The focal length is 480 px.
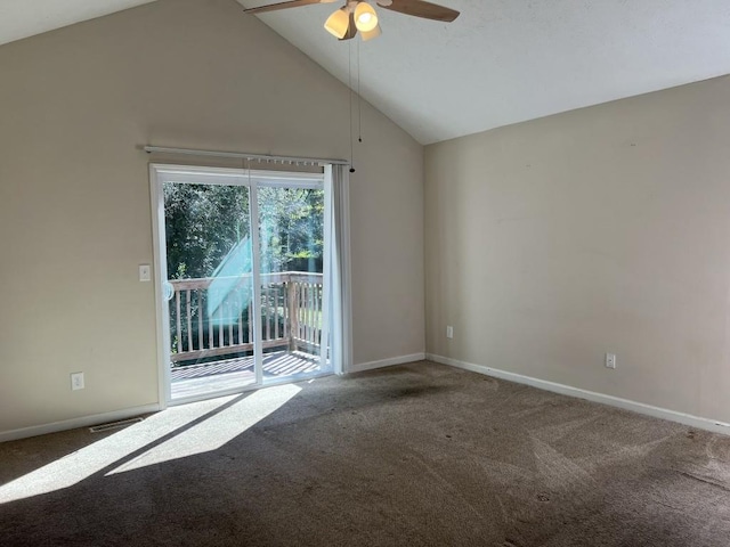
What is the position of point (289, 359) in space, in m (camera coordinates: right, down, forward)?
(-0.77, 0.87, 4.88)

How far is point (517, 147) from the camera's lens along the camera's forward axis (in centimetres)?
452

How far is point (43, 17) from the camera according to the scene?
10.3 ft

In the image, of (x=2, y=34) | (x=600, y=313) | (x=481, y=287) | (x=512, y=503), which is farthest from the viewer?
(x=481, y=287)

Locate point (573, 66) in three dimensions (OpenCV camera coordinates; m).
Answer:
(1.53, -1.52, 3.54)

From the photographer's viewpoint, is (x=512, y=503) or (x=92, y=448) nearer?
(x=512, y=503)

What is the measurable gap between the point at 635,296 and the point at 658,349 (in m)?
0.42

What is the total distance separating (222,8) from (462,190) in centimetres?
281

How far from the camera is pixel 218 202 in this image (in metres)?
4.34

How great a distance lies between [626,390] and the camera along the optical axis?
3.80 m

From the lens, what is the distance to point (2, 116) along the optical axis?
3.34 m

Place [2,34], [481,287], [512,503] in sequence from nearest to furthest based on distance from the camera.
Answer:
[512,503], [2,34], [481,287]

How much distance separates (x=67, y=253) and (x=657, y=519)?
13.3 feet

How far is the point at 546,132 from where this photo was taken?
4.26m

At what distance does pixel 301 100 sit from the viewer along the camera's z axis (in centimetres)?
462

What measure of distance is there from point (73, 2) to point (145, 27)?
29.0 inches

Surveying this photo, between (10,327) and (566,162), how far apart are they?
448cm

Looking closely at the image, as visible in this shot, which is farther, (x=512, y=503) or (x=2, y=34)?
(x=2, y=34)

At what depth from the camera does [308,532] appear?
228cm

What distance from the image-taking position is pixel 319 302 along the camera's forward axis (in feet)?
16.4

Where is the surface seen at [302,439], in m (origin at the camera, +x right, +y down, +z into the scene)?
(-0.43, 1.15, 3.36)

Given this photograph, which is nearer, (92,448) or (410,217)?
(92,448)

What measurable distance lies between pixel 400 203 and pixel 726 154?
291 centimetres
